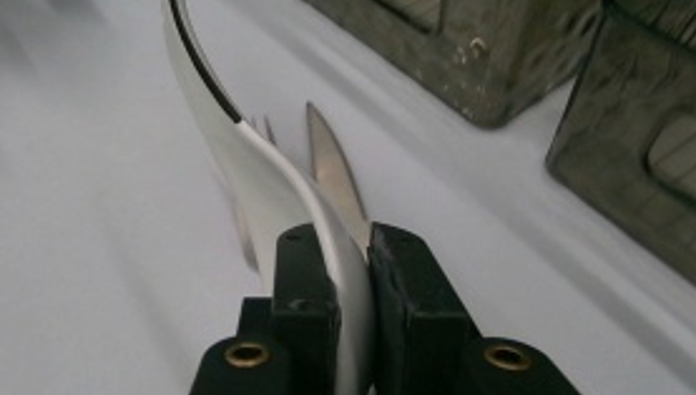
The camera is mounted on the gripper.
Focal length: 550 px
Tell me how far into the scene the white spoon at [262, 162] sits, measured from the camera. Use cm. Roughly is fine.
10 cm

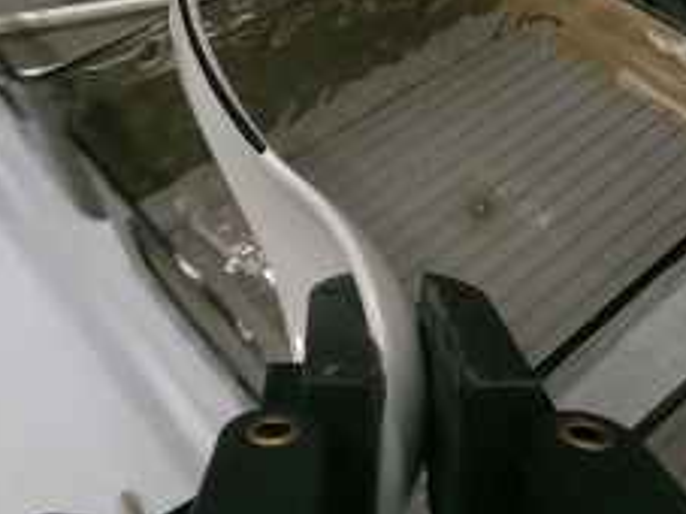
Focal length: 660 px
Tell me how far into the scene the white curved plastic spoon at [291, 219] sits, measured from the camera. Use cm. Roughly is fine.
11 cm

